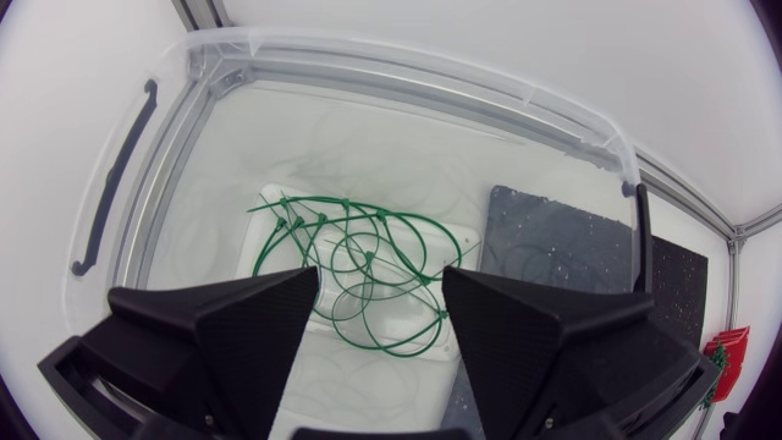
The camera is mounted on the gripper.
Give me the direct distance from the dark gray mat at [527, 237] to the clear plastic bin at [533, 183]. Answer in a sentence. They're about 72 mm apart.
